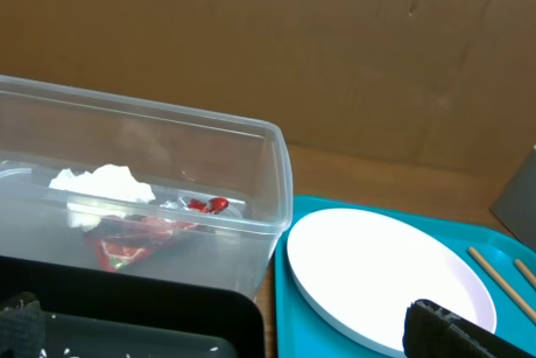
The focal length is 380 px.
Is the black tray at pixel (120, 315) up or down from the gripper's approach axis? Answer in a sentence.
For pointing at the black tray at pixel (120, 315), the required vertical shift in gripper coordinates is down.
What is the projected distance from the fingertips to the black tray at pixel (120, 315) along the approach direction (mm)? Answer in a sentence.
Measured along the approach axis, the fingertips are short of the black tray at pixel (120, 315) by 133 millimetres.
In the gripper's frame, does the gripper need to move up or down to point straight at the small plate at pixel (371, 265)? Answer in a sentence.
To aim directly at the small plate at pixel (371, 265), the end effector must shift, in its own frame, down.
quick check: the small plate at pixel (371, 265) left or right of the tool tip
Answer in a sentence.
With the gripper as reference, the small plate at pixel (371, 265) sits to the right.
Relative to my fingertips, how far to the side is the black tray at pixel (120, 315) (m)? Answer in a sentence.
For the fingers to line up with the black tray at pixel (120, 315), the hand should shift 0.08 metres left.
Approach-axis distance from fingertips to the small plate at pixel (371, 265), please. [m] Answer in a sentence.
Projected onto the approach axis, the distance from the fingertips to the small plate at pixel (371, 265) comes to 0.23 metres.
